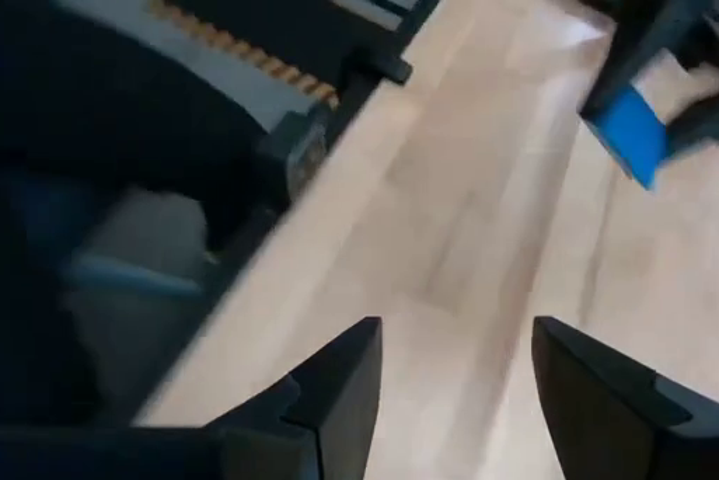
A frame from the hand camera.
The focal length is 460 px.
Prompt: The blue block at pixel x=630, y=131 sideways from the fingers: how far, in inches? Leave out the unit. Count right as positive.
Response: +3.2

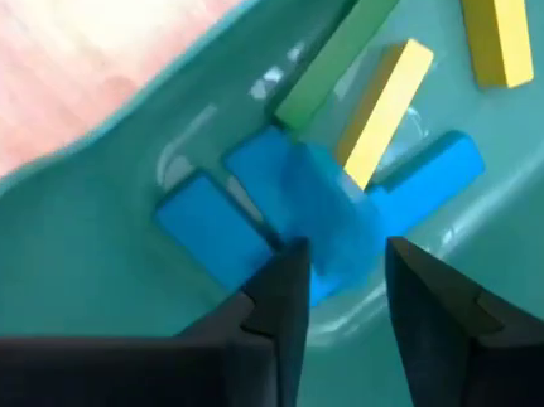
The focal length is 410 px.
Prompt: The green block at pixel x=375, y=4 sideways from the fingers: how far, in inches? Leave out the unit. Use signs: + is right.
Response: +0.6

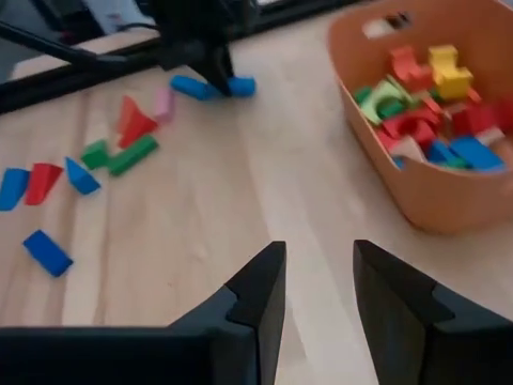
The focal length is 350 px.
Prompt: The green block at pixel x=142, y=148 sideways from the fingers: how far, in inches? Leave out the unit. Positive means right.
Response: -8.4

